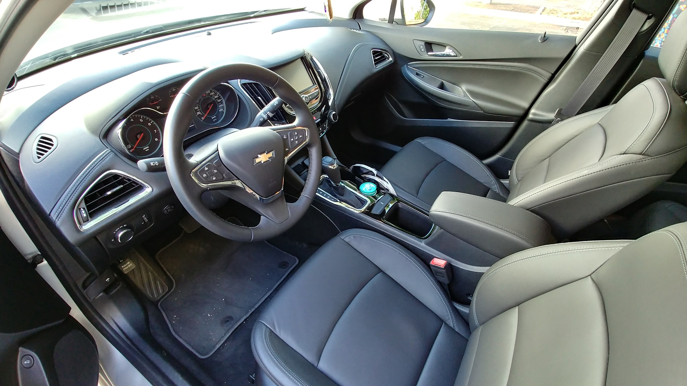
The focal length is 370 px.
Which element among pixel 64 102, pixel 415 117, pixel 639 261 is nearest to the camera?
pixel 639 261

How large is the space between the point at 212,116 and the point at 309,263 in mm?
633

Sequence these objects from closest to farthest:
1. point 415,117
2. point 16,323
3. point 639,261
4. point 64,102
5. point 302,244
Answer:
point 639,261
point 16,323
point 64,102
point 302,244
point 415,117

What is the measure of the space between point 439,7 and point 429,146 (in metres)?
0.90

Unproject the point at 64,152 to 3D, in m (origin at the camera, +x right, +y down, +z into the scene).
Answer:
(-0.75, -0.11, 0.99)

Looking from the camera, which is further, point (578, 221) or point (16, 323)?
point (578, 221)

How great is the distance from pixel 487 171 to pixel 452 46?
0.76 meters

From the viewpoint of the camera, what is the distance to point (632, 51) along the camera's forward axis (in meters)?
1.62

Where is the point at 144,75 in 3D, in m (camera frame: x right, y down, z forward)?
(-0.63, -0.37, 1.18)

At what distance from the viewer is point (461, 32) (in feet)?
6.68

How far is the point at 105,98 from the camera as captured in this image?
109cm

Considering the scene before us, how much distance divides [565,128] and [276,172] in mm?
1039

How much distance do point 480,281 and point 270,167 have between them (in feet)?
2.13

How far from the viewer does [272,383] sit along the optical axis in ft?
3.13

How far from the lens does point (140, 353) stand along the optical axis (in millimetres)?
1301

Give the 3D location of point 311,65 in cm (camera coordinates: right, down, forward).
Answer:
(-15, -58, 169)

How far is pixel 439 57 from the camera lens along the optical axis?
81.4 inches

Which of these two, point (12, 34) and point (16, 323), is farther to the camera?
point (16, 323)

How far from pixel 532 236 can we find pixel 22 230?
138 cm

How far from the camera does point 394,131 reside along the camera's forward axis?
229 centimetres

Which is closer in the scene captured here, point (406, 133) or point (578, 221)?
point (578, 221)

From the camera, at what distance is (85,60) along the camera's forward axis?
131 cm

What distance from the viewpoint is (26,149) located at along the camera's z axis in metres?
0.97
